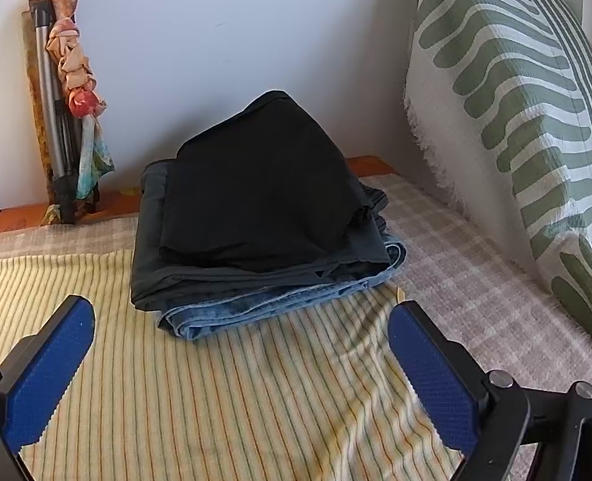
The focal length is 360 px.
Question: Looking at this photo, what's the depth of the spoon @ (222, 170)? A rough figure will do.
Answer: I can't spot any spoon.

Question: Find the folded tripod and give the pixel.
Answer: (58, 112)

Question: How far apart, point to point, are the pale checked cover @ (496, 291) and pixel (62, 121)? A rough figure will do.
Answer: Just about 22 in.

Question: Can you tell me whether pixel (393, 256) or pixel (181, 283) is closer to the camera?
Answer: Pixel (181, 283) is closer to the camera.

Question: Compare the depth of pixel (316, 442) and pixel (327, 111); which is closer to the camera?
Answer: Pixel (316, 442) is nearer.

